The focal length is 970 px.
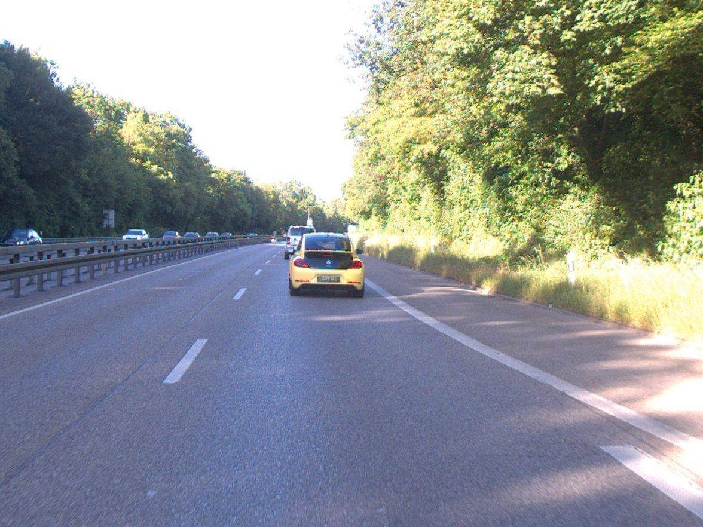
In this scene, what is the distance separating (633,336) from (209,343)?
21.9 ft

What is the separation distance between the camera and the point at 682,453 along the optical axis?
6985 mm

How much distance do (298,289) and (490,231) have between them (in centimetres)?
2244

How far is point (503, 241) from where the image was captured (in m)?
39.2

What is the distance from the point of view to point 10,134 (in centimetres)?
7295

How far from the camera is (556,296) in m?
21.8

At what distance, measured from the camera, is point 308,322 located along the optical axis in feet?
52.9

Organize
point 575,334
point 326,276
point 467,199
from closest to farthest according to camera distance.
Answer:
point 575,334
point 326,276
point 467,199

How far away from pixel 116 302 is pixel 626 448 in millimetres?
13756

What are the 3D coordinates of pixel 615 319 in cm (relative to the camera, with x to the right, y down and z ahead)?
(479, 98, 1777)

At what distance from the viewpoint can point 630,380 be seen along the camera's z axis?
416 inches

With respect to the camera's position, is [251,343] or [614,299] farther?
[614,299]

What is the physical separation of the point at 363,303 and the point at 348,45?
1421 centimetres

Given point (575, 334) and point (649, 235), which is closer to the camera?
point (575, 334)

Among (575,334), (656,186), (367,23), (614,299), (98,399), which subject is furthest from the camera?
(367,23)

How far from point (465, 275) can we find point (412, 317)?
1427cm

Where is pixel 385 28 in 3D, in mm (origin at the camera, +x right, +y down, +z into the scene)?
(1172, -7662, 32895)

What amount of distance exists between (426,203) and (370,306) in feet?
125

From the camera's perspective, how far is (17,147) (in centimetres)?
6943

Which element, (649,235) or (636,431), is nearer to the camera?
(636,431)

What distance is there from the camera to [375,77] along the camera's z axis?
3120 cm

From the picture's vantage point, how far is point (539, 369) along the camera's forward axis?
11162 millimetres

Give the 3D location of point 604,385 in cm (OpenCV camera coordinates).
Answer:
(262, 120, 1015)
